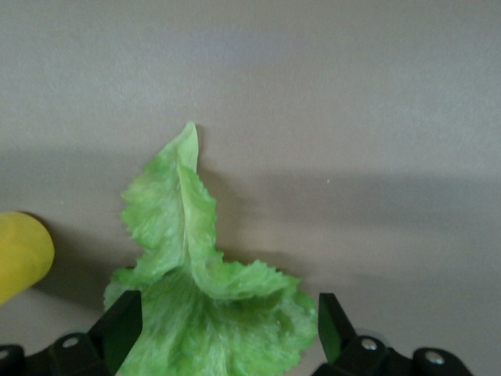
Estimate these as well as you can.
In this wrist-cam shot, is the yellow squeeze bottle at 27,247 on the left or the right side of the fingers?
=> That's left.
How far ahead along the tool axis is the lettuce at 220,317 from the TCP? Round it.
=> Around 0.02 m forward.
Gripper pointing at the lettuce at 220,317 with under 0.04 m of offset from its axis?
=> Yes.
